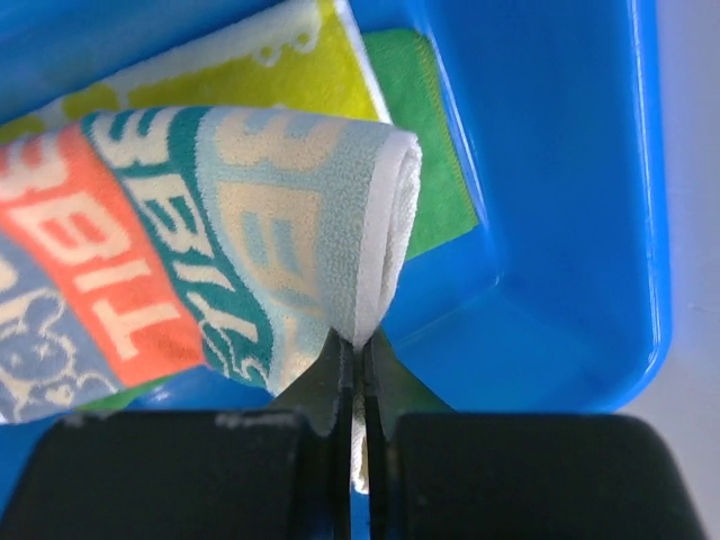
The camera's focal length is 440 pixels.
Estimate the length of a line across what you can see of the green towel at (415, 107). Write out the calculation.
Actual size ≈ 13.5 cm
Edges: (400, 29), (443, 242)
Size in pixels = sqrt((443 - 400)^2 + (242 - 29)^2) = 217 px
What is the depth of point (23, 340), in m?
0.209
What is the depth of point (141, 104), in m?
0.212
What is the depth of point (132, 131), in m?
0.162
